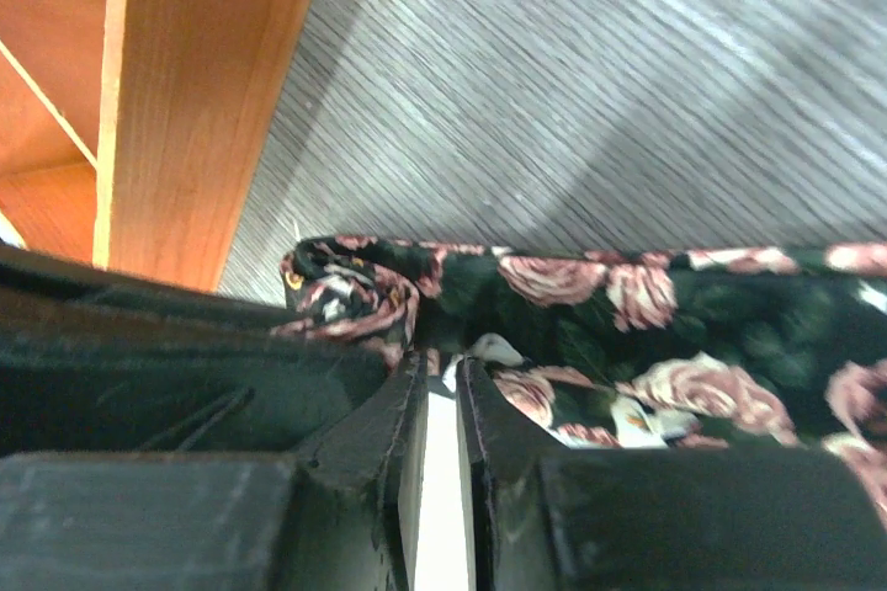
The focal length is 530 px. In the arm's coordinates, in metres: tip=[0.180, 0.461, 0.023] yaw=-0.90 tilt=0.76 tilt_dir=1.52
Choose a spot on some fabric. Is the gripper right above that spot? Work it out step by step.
Fabric: pixel (716, 350)
Going straight down, the gripper lands at: (439, 366)
Offset right in the picture ≈ 0.067 m
Offset up in the picture ≈ 0.027 m
Picture right, in the arm's axes = (cos(yaw), sin(yaw)) = (cos(-0.90), sin(-0.90)) = (0.622, -0.783)
Picture up, in the arm's axes = (-sin(yaw), cos(yaw)) = (0.783, 0.622)
Move = offset right * picture right + offset up * picture up = 0.067 * (0.622, -0.783) + 0.027 * (0.783, 0.622) = (0.063, -0.036) m
New position = tip + move = (0.180, 0.461) + (0.063, -0.036) = (0.243, 0.425) m
Distance to move = sqrt(0.063^2 + (-0.036)^2) = 0.073 m
Lined up (within 0.02 m)? 0.073 >= 0.02, so no
